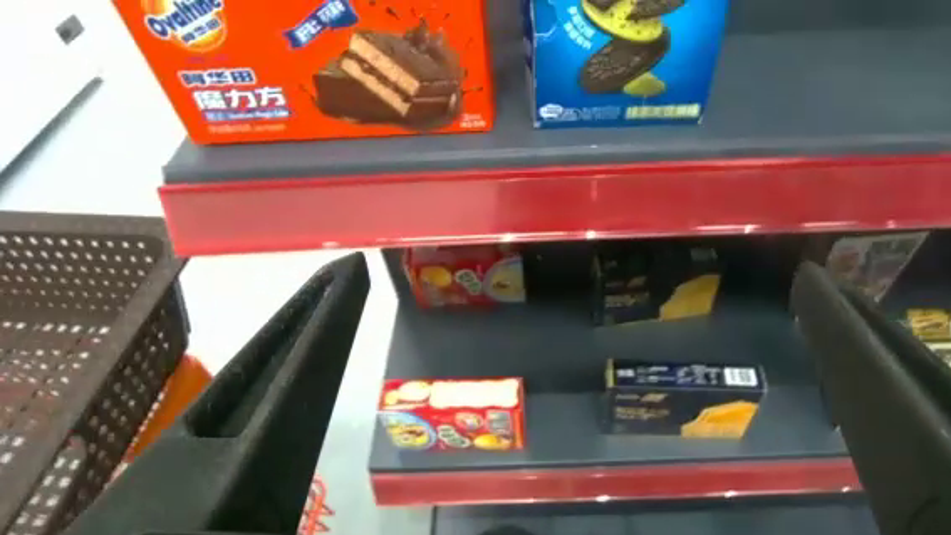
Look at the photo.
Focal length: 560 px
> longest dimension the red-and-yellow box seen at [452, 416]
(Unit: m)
~0.149 m
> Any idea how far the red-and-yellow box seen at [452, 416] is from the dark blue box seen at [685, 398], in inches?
~9.7 in
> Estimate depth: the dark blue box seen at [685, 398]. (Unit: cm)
~58.1 cm
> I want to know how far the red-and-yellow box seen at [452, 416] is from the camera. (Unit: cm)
~57.8 cm
